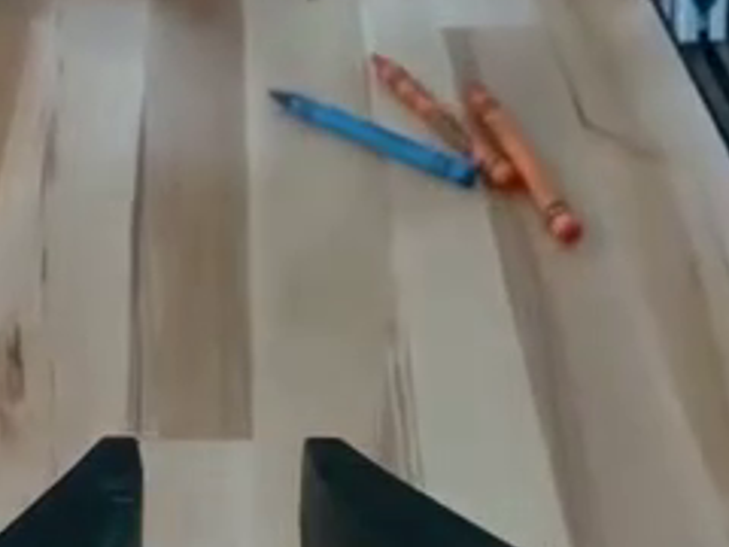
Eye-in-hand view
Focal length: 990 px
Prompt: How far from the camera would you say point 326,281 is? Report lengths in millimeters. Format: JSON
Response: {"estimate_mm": 355}

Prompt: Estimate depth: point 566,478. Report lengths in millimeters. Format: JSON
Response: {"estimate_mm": 309}

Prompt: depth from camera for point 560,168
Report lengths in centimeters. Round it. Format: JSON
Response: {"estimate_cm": 41}

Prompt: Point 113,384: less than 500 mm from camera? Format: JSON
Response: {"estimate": true}

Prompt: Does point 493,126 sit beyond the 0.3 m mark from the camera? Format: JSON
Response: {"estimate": true}

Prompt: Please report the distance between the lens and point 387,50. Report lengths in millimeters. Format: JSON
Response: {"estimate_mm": 451}

